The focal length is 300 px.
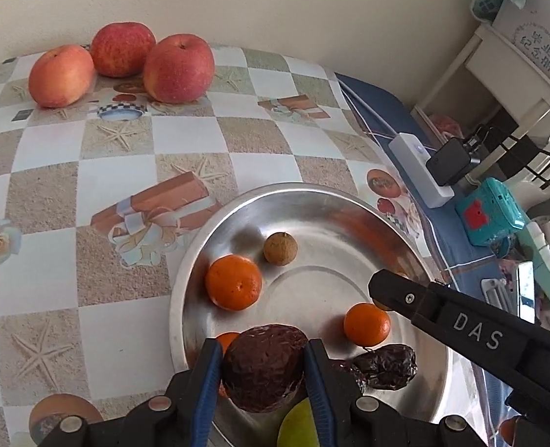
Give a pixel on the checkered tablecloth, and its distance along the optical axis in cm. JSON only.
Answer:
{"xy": [49, 276], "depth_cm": 15.9}

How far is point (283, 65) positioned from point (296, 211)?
275mm

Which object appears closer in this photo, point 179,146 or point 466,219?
point 179,146

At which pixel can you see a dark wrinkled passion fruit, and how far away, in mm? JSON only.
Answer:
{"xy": [263, 374], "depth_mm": 100}

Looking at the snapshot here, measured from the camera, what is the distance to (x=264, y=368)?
10.1 centimetres

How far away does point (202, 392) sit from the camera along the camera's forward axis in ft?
0.245

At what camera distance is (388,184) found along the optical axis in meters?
0.332

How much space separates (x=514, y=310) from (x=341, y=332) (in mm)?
263

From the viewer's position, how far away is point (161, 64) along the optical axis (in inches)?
9.76

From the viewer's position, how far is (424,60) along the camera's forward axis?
0.503m

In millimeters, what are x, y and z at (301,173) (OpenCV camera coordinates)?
(25, -48, 284)

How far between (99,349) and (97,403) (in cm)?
3.4

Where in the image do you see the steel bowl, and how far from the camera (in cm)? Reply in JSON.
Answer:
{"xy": [352, 212], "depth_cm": 25.8}

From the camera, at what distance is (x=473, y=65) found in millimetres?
441

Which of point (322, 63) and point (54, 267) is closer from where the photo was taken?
point (54, 267)

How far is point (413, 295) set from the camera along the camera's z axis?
0.433 ft

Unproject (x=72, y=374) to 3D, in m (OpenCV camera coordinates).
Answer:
(-0.122, 0.086, 0.133)

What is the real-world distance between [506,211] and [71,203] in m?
0.489

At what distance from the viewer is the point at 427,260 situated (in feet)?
1.004
